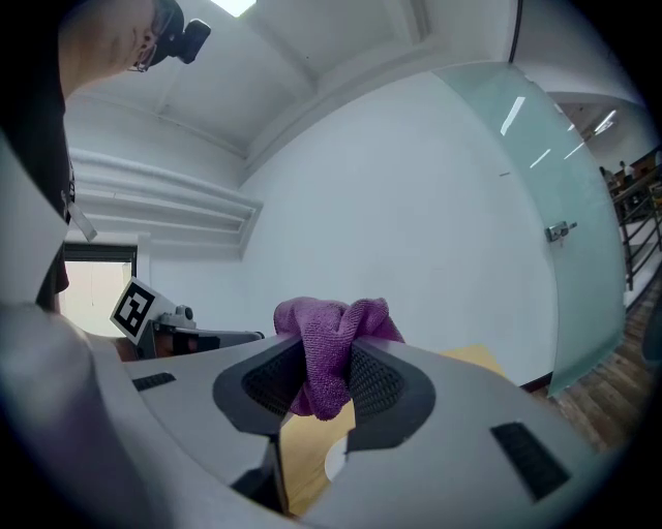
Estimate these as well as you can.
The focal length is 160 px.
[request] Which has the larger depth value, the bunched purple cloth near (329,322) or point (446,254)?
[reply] point (446,254)
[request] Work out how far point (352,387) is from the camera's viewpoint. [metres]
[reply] around 0.092 m
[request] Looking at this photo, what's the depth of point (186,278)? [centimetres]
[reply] around 111.3 cm
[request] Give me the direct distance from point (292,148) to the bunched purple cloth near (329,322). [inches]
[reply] around 65.9 in
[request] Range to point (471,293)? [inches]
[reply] around 26.3 in
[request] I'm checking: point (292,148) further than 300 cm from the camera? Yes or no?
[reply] no
